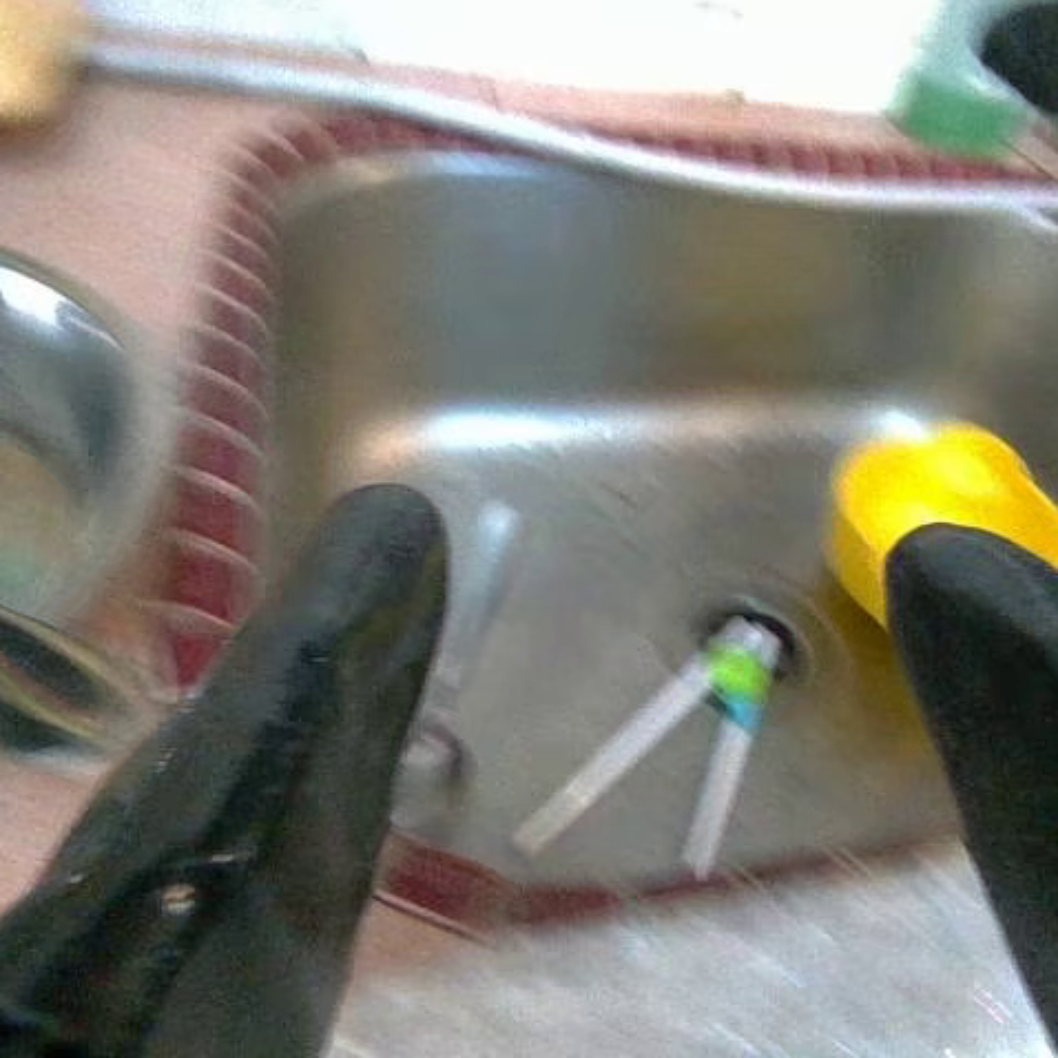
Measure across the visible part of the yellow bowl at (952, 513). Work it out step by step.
True size ≈ 10.5 cm
Edges: (830, 546), (1039, 490)
Size in the image = √((1039 − 830)² + (546 − 490)²) = 216 px
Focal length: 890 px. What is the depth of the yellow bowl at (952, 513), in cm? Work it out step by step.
Depth = focal length × true size / size in the image = 890 × 10.5 / 216 = 43.3 cm
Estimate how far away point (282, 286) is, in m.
0.293
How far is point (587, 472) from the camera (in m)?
0.451
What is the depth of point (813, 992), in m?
0.114
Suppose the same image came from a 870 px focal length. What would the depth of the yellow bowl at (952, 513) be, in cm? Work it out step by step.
Depth = focal length × true size / size in the image = 870 × 10.5 / 216 = 42.3 cm
